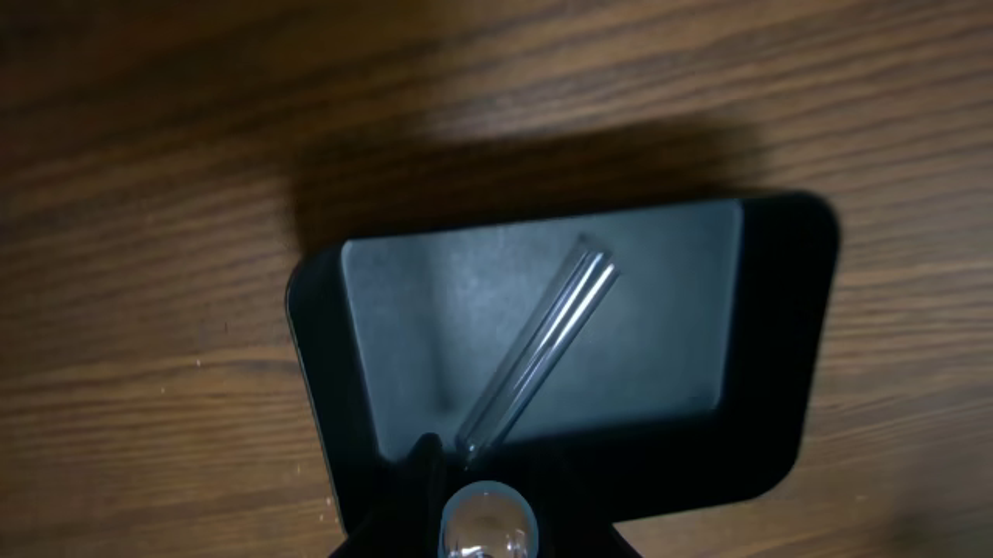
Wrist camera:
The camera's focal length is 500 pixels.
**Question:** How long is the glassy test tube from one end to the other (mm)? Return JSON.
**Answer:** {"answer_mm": 113}

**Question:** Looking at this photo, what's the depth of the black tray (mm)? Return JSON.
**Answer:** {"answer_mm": 234}

